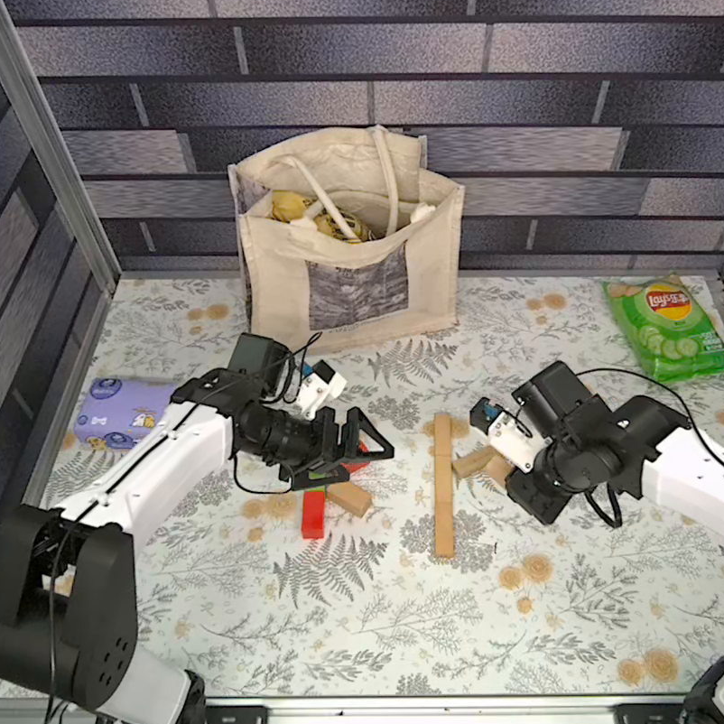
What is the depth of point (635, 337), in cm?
109.0
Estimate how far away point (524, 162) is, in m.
1.103
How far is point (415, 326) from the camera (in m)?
1.153
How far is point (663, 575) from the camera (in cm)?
87.9
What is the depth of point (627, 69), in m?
0.971
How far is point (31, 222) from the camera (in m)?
1.015
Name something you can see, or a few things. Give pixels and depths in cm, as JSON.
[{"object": "wooden block", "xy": [442, 478], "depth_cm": 96.9}, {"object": "wooden block", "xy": [445, 513], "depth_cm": 93.2}, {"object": "green chips bag", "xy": [663, 323], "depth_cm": 107.8}]
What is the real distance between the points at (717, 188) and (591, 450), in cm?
75.4
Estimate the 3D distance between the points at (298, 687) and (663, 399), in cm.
69.5
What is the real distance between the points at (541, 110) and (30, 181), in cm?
80.4
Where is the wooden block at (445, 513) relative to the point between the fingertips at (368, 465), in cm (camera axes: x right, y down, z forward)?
10.6, 8.9, 10.2
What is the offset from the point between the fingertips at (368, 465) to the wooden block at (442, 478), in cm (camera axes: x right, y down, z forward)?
10.5, 4.8, 13.9
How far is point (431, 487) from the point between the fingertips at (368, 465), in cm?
16.7
